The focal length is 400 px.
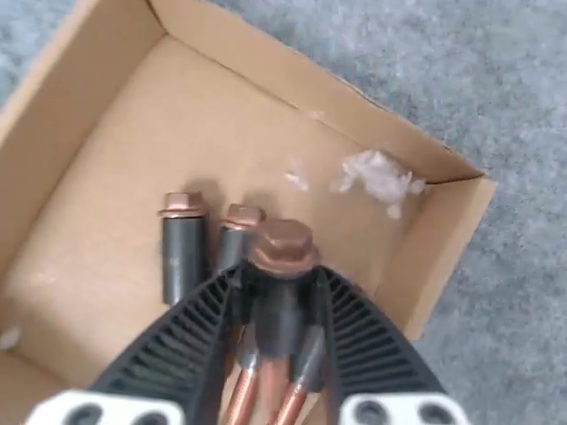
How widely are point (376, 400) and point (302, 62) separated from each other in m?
0.110

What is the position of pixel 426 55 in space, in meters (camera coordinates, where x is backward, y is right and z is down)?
(-0.185, 0.062, -0.073)

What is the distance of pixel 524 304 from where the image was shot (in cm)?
17.3

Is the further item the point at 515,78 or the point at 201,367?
the point at 515,78

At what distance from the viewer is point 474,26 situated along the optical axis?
0.187m

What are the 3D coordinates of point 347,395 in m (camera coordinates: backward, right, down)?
(-0.080, 0.011, 0.037)

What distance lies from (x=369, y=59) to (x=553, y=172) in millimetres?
97

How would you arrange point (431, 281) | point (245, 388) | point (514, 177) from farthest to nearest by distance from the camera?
point (514, 177), point (245, 388), point (431, 281)

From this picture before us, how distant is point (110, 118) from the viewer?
0.174 m

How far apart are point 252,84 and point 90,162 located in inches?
3.06

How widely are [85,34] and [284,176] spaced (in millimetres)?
90

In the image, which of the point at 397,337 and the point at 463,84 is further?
the point at 463,84

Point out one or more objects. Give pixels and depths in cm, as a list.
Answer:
- cardboard box [424, 266]: 13.9 cm

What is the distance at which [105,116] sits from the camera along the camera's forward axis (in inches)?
6.77

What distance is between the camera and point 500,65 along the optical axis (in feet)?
0.608

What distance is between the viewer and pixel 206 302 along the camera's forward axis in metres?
0.109

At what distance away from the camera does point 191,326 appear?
97mm

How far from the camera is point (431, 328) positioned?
0.562ft
